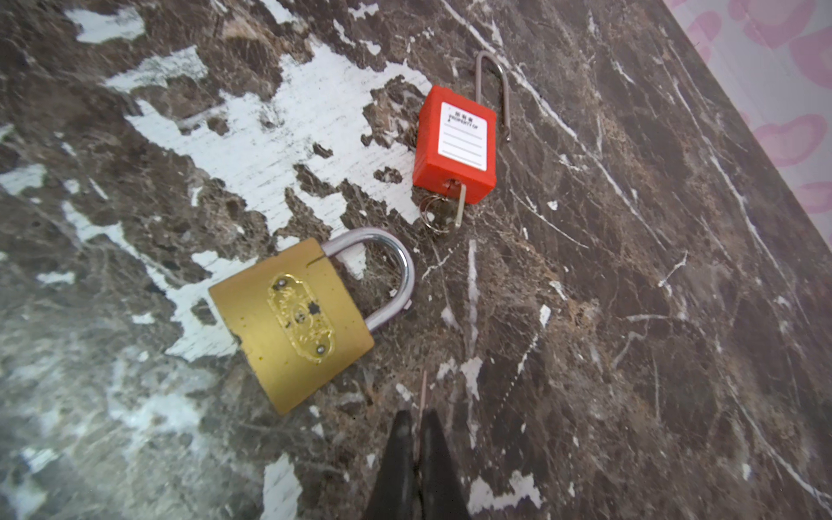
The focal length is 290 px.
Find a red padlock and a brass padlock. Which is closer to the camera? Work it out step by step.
Red padlock: at (457, 134), depth ≈ 14.5 cm
Brass padlock: at (287, 307), depth ≈ 10.2 cm
Compare the depths: 10.2 < 14.5
Closer to the camera: brass padlock
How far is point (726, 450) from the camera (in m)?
0.198
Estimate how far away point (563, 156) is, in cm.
20.5
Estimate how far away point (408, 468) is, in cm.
6.9
